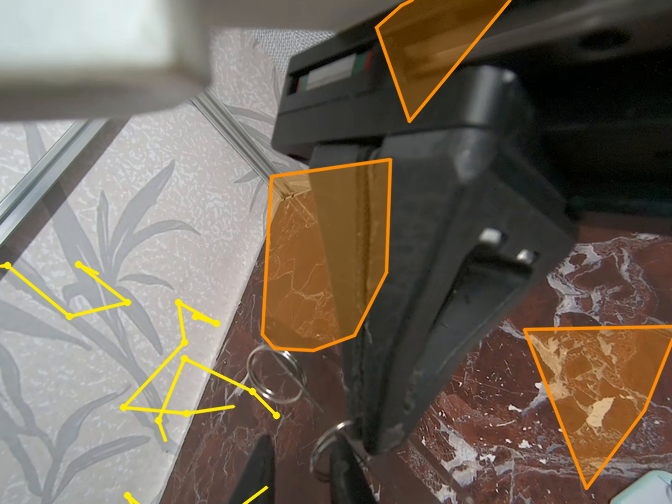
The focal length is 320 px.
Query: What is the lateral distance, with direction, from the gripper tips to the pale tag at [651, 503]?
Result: Right: 23.9 centimetres.
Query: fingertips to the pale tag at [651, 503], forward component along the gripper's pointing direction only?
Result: 6.1 centimetres.
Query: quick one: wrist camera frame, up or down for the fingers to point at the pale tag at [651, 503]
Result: Down.
